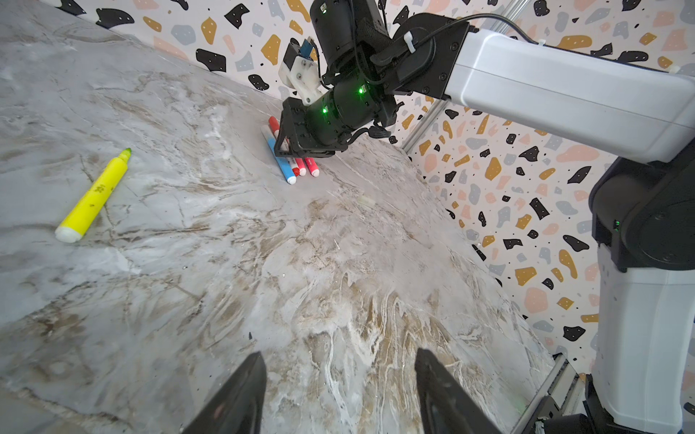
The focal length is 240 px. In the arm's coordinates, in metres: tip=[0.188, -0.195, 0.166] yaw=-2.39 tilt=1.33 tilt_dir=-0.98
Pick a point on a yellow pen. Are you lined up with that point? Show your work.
Yellow pen: at (80, 217)
Going straight down, the gripper lands: below the image
Offset right in the image ≈ -0.166 m
Offset up in the image ≈ 0.125 m
Image right, in the arm's axes = (cos(yaw), sin(yaw)) = (cos(-2.39), sin(-2.39)) = (-0.731, -0.683)
Image up, in the arm's axes = (-sin(yaw), cos(yaw)) = (0.683, -0.731)
Move = offset right * image right + offset up * image up = -0.166 * (-0.731, -0.683) + 0.125 * (0.683, -0.731) = (0.207, 0.022) m
New position = tip + move = (0.188, -0.195) + (0.207, 0.022) = (0.395, -0.173) m
Distance to move = sqrt(0.207^2 + 0.022^2) = 0.208 m
Lined up (within 0.02 m)? 0.208 >= 0.02, so no
